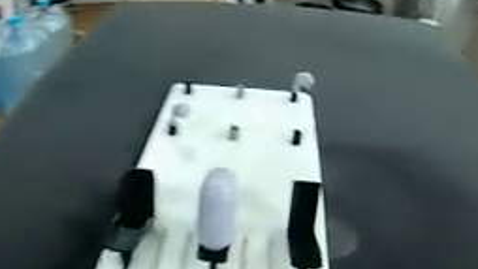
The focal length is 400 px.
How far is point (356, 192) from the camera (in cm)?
33.5
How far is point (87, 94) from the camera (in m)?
0.456
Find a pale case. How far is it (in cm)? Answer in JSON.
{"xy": [215, 207], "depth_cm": 24.5}
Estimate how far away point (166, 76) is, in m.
0.495
